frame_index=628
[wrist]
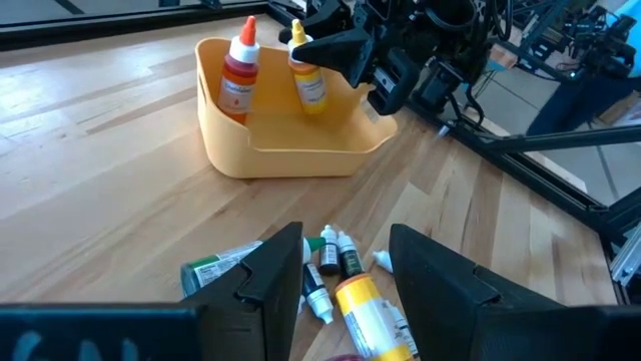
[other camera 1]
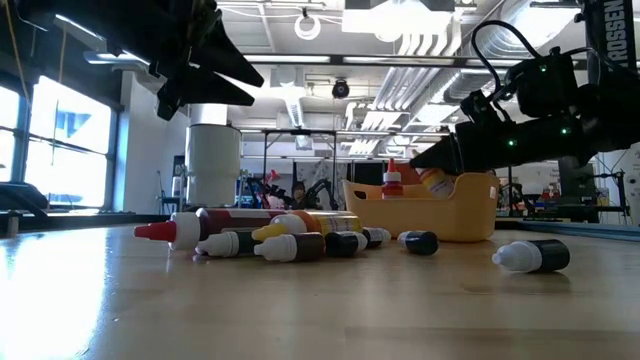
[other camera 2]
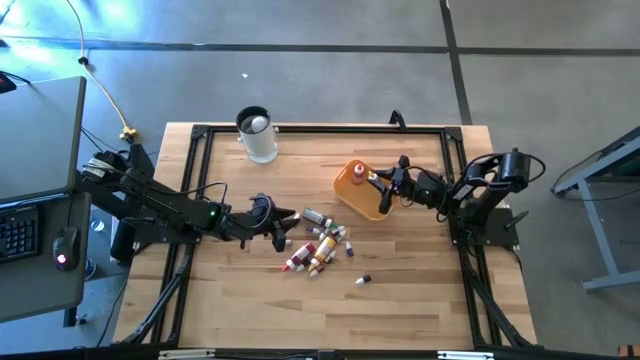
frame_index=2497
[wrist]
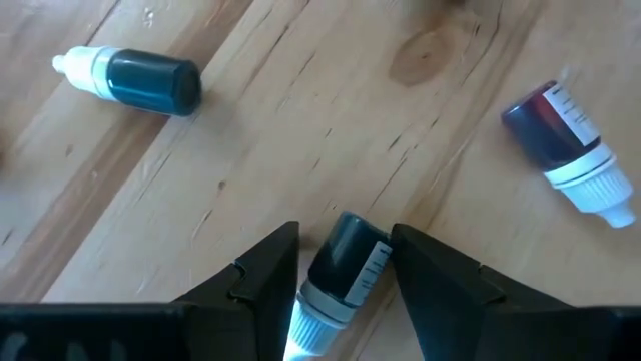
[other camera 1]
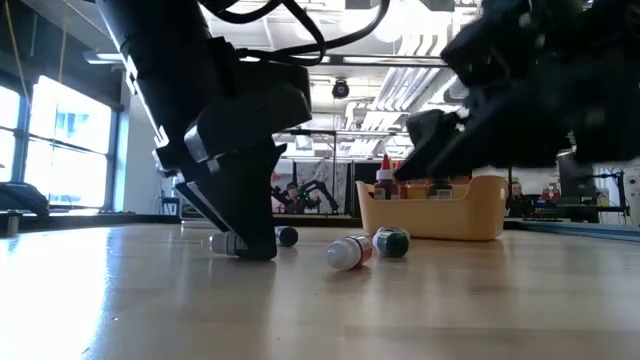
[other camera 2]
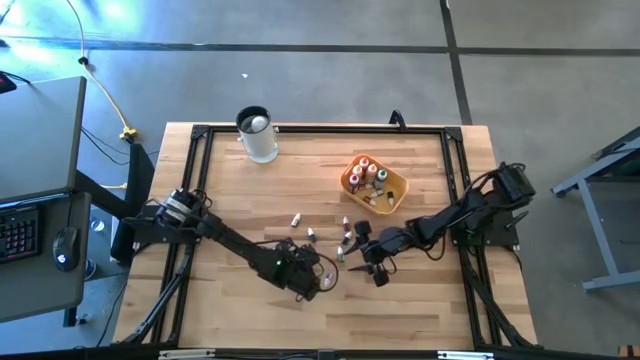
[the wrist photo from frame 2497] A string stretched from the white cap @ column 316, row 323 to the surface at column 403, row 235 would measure 3.5 cm.
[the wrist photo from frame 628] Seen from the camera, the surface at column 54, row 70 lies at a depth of 34.2 cm.
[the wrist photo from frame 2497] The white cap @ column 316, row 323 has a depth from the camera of 8.8 cm.
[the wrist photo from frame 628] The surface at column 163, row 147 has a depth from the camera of 32.5 cm.
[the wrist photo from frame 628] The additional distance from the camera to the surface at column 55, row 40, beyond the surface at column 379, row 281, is 5.7 cm.
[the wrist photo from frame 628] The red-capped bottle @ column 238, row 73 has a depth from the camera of 32.3 cm.
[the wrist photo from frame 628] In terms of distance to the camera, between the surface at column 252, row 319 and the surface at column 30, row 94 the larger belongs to the surface at column 30, row 94.
